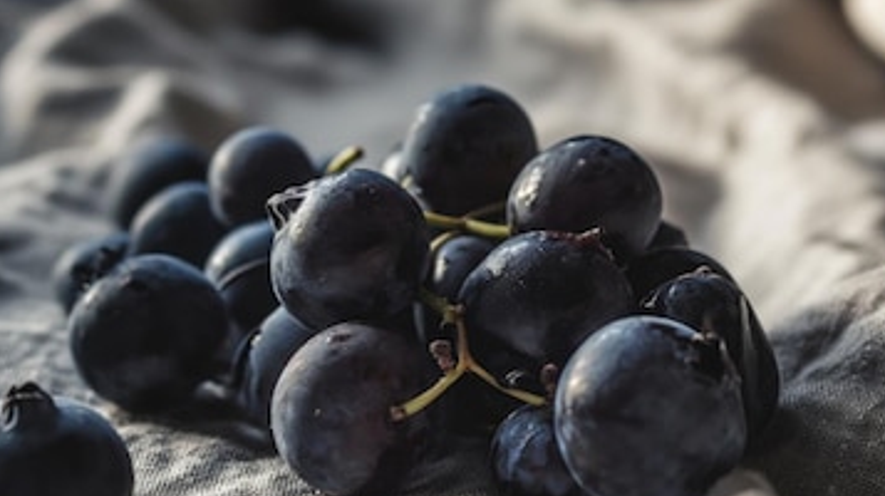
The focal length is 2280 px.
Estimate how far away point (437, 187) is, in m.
0.220
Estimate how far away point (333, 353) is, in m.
0.198
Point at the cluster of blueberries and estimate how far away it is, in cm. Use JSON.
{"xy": [387, 331], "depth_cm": 20.2}
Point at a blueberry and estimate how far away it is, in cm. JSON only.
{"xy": [648, 415], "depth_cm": 18.5}
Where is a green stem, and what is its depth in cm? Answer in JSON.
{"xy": [457, 368], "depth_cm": 20.0}
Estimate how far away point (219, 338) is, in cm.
22.2
